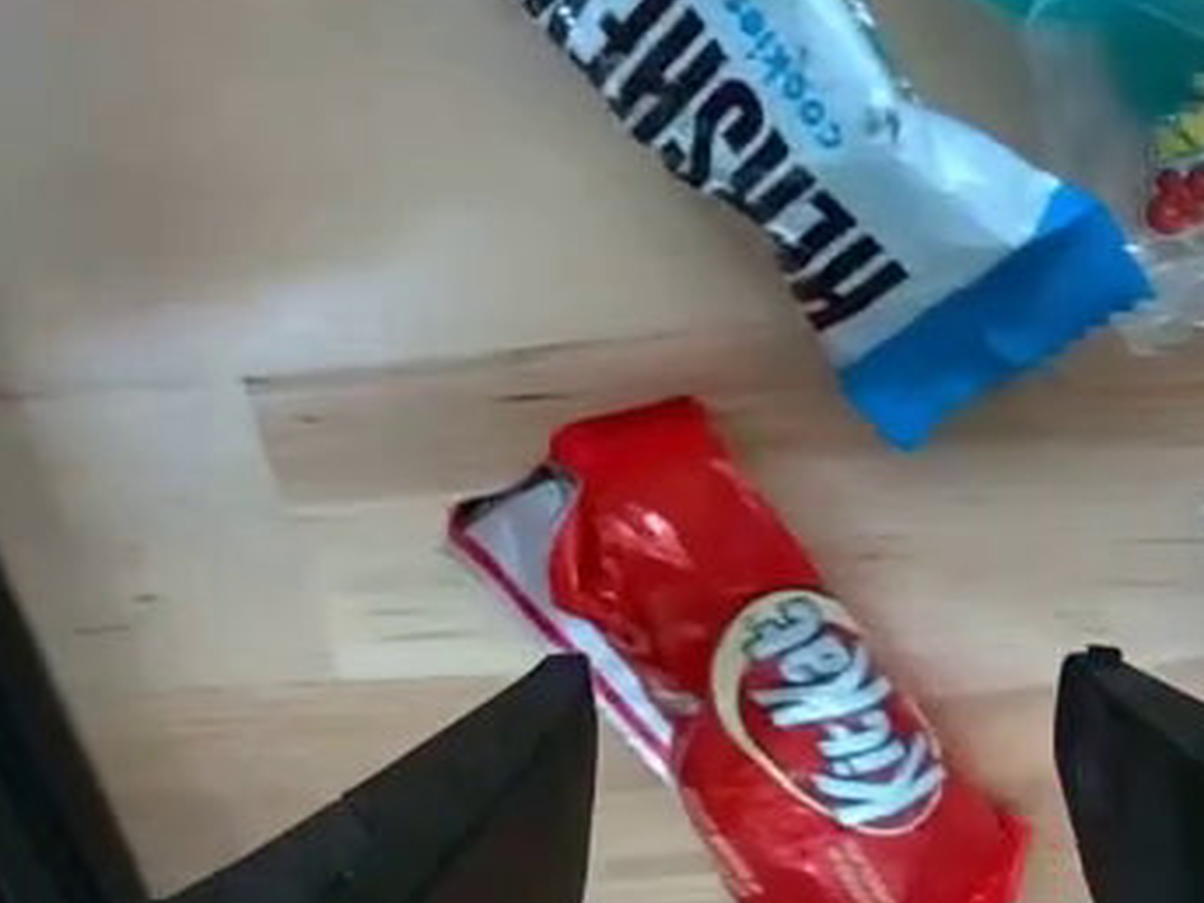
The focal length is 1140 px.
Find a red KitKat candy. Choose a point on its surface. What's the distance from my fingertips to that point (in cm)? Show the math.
Where the fingertips would meet: at (831, 702), depth ≈ 11.0 cm
Red KitKat candy: at (771, 736), depth ≈ 12.5 cm
Ahead = object depth − fingertip depth = 12.5 − 11.0 = 1.5 cm
Right of the fingertips ≈ -0.5 cm
Down from the fingertips ≈ 0.7 cm
Distance = √(ahead² + right² + down²) = √(1.5² + (-0.5)² + 0.7²) = 1.7 cm
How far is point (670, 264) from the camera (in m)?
0.125
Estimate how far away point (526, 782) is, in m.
0.081
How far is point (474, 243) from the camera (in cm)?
12.7
